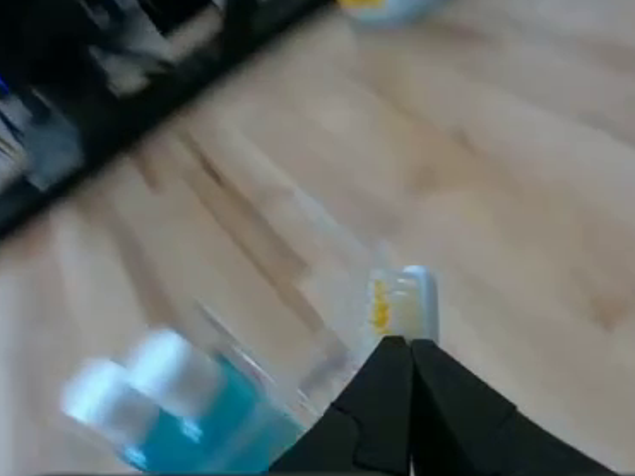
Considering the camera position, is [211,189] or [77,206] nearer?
[211,189]

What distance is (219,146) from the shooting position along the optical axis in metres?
0.462

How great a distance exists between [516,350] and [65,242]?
37.5 centimetres

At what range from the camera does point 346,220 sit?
1.108 ft

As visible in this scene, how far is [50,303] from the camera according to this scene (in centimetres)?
41.7

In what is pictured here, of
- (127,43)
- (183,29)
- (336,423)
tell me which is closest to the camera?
(336,423)

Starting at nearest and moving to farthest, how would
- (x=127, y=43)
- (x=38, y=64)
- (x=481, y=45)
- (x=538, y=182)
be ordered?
1. (x=538, y=182)
2. (x=481, y=45)
3. (x=38, y=64)
4. (x=127, y=43)

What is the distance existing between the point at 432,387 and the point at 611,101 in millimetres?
288

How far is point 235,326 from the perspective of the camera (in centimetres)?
32.0

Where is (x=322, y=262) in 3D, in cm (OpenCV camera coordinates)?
(0.3, 1.5, 32.3)

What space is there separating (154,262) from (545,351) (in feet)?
0.887

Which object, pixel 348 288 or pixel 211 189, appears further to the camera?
pixel 211 189

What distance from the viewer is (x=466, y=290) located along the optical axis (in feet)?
0.874

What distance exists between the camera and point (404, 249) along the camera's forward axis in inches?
11.90

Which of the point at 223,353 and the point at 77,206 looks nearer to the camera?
the point at 223,353

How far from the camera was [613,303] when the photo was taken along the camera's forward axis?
8.98 inches

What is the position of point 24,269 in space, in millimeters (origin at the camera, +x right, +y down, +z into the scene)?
(-238, 26, 466)

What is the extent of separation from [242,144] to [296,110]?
0.051m

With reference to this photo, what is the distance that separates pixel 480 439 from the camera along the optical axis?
0.064 meters

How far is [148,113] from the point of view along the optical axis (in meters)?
0.528

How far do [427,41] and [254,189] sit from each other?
178mm

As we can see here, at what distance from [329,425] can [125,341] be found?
0.310 metres

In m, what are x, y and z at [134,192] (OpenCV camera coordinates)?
(-0.151, -0.037, 0.472)
